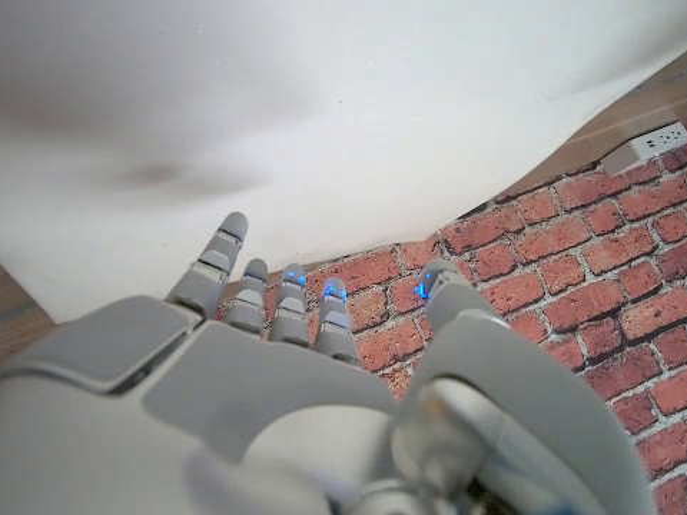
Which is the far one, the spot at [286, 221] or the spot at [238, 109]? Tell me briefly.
I think the spot at [286, 221].
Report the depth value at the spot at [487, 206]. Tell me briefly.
The spot at [487, 206] sits about 27.8 inches away.
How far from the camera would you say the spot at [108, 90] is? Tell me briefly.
5.6 inches.
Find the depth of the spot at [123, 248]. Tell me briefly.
10.0 inches from the camera.
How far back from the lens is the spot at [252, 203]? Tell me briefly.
The spot at [252, 203] sits about 10.9 inches away.
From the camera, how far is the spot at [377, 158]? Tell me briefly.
Depth: 11.8 inches.
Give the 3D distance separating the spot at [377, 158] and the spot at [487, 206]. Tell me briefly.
Close to 19.3 inches.
